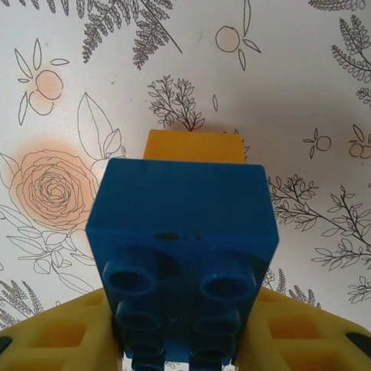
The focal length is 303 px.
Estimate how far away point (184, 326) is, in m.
0.073
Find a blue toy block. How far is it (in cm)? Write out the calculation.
Position in the image: (182, 201)
Opposite edges: (96, 265), (269, 265)
Size in pixels = 269 − 96 = 173 px
True size ≈ 3.3 cm
Depth = focal length × true size ÷ size in pixels = 303 × 3.3 ÷ 173 = 5.8 cm
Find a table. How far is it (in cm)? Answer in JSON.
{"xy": [325, 93], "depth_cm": 10.7}
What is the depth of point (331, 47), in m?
0.101
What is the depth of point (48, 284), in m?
0.150
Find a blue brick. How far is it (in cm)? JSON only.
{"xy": [182, 262], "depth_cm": 5.8}
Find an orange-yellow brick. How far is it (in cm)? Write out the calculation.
Position in the image: (195, 145)
Opposite edges: (146, 144), (243, 148)
Size in pixels = √((243 − 146)² + (148 − 144)²) = 97 px
True size ≈ 2.8 cm
Depth = focal length × true size ÷ size in pixels = 303 × 2.8 ÷ 97 = 8.7 cm
